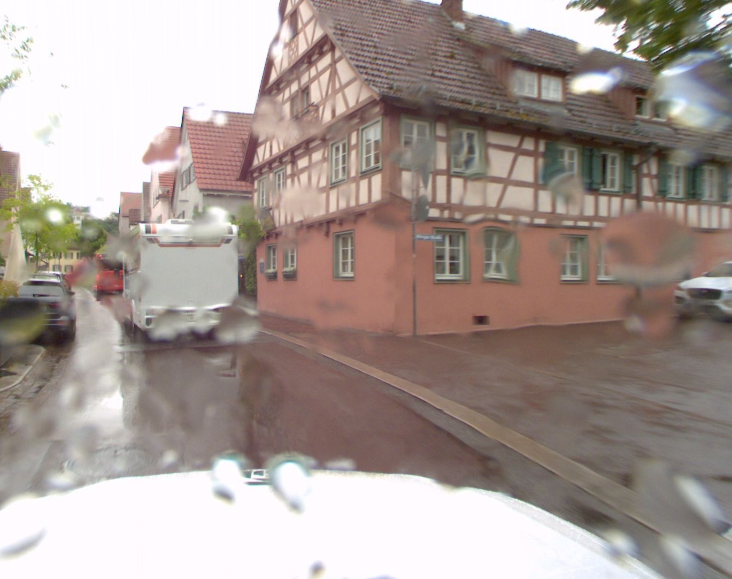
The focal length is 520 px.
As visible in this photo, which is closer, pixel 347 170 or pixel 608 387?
pixel 608 387

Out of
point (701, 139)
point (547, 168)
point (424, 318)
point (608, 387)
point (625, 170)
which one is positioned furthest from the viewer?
point (701, 139)

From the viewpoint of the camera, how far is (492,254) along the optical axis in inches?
561

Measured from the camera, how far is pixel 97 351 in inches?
384

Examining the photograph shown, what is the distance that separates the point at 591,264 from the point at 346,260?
6761mm

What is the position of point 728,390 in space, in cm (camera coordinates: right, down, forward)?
(448, 126, 786)

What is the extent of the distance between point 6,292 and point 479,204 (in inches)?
432

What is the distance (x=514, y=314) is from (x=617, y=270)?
4322 millimetres

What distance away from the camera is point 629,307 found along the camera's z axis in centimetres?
1684

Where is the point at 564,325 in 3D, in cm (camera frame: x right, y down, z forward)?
(485, 89, 1476)

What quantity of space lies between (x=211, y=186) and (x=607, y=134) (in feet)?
59.2

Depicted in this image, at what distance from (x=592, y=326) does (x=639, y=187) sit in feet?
16.6

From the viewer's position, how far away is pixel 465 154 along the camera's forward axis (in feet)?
54.0

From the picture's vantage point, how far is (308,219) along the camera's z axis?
15756 millimetres

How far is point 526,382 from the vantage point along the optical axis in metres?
7.59

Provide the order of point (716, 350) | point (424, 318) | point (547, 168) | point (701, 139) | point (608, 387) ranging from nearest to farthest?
1. point (608, 387)
2. point (716, 350)
3. point (424, 318)
4. point (547, 168)
5. point (701, 139)

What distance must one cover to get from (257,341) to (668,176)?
13700mm

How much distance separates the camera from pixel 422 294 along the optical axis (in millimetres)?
12858

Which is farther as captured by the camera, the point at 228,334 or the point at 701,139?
the point at 701,139

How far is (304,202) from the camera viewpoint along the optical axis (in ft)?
52.3

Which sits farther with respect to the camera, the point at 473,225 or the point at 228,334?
the point at 473,225

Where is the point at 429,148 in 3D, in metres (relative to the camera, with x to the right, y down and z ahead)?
(1.39, -3.38, 13.09)

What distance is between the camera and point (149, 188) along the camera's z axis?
5379 cm
